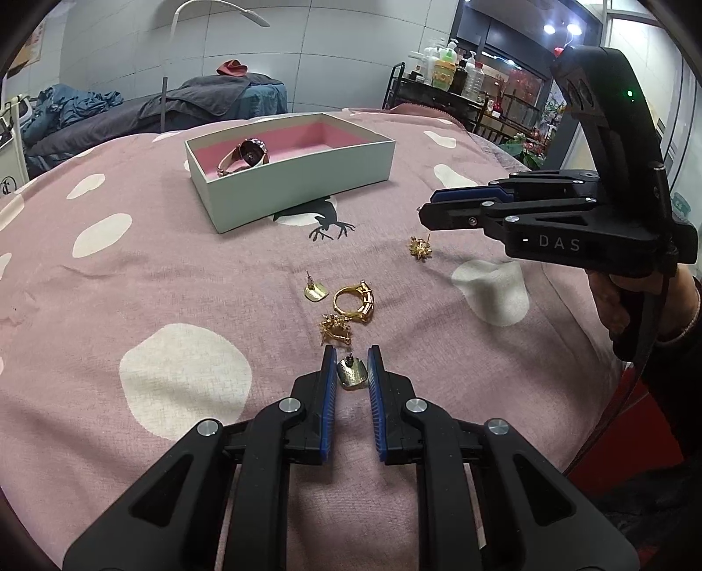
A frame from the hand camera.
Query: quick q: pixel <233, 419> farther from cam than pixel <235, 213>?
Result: no
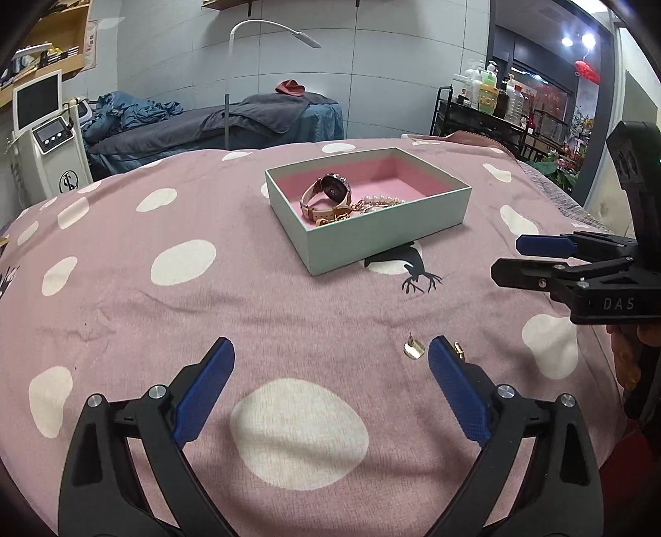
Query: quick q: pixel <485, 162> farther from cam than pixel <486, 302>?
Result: yes
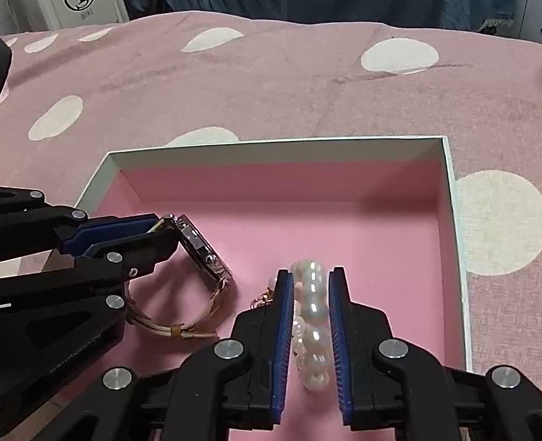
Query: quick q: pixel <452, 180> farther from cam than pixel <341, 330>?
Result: yes
